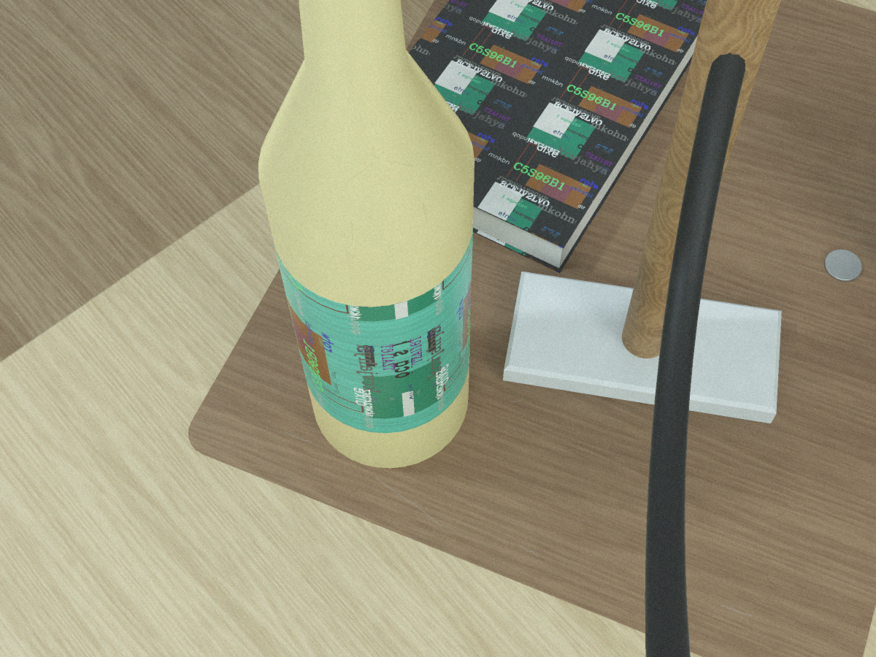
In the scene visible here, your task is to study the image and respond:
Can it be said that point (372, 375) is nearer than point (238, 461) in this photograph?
Yes

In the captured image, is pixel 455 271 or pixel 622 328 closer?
pixel 455 271

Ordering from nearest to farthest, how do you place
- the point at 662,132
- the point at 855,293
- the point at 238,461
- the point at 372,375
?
the point at 372,375, the point at 238,461, the point at 855,293, the point at 662,132

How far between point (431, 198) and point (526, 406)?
202 millimetres

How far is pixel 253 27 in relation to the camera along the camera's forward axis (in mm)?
1673

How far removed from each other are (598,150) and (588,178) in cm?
1.9

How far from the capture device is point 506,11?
0.671 m

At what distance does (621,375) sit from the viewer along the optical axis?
56.7cm

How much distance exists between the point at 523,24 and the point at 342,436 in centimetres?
26.7

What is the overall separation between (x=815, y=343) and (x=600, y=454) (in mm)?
126

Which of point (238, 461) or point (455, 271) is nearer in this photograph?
point (455, 271)

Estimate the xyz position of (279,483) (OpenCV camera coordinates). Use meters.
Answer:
(-0.074, 0.073, 0.558)

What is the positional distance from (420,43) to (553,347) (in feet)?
0.652

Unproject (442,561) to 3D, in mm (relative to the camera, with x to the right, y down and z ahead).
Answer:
(2, 106, 539)

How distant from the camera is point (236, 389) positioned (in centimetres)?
58.2

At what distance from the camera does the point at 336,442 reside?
21.87 inches

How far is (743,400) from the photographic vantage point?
56.0 centimetres

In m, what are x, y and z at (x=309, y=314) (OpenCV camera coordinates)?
(-0.049, -0.005, 0.452)

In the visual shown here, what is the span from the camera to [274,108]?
1601mm

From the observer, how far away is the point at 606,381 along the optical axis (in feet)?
1.857

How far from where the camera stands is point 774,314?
0.583 metres

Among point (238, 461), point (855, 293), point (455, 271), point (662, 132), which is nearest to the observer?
point (455, 271)

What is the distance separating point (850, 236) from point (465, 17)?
0.242m
